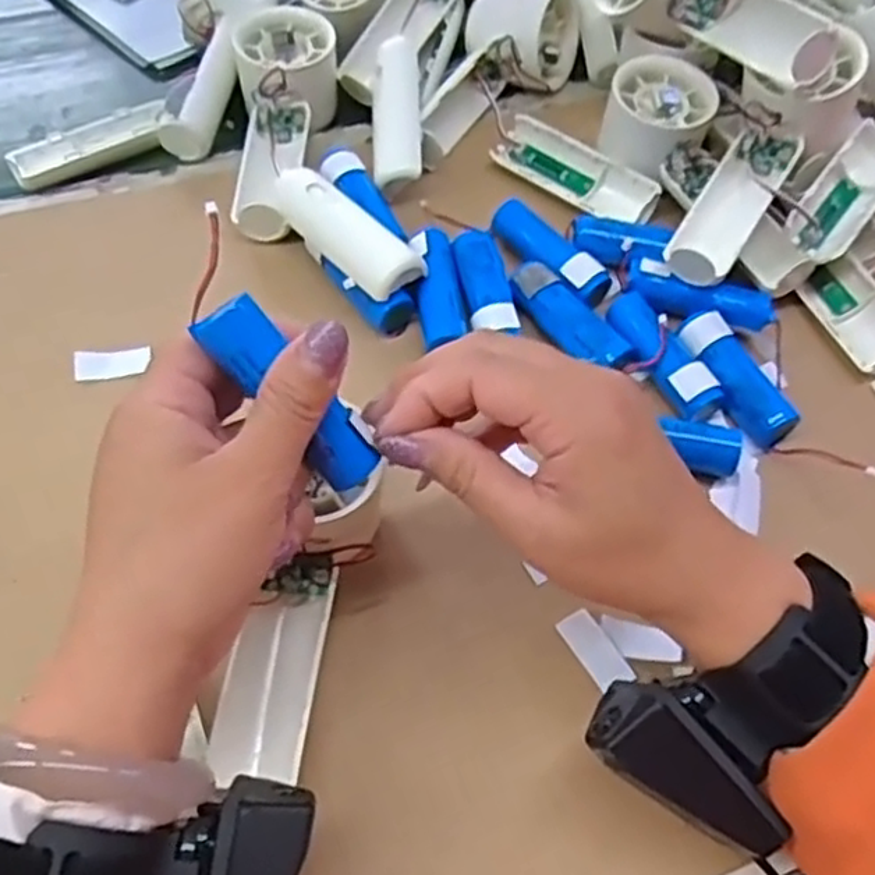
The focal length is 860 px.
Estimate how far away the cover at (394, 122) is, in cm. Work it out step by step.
Opposite edges: (397, 35), (396, 187)
Real size ≈ 8.5 cm
Apparent size = √((397 − 396)² + (187 − 35)²) = 152 px
Depth = focal length × real size ÷ apparent size = 860 × 8.5 ÷ 152 = 48.1 cm
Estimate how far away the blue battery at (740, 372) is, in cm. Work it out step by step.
Opposite edges: (688, 319), (784, 438)
Real size ≈ 7.5 cm
Apparent size = √((784 − 688)² + (438 − 319)²) = 153 px
Depth = focal length × real size ÷ apparent size = 860 × 7.5 ÷ 153 = 42.2 cm
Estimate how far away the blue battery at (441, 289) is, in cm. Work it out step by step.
Opposite edges: (423, 230), (450, 342)
Real size ≈ 5.9 cm
Apparent size = √((450 − 423)² + (342 − 230)²) = 115 px
Depth = focal length × real size ÷ apparent size = 860 × 5.9 ÷ 115 = 44.1 cm
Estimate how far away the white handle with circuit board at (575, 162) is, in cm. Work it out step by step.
Opposite edges: (507, 137), (652, 214)
Real size ≈ 9.3 cm
Apparent size = √((652 − 507)² + (214 − 137)²) = 164 px
Depth = focal length × real size ÷ apparent size = 860 × 9.3 ÷ 164 = 48.8 cm
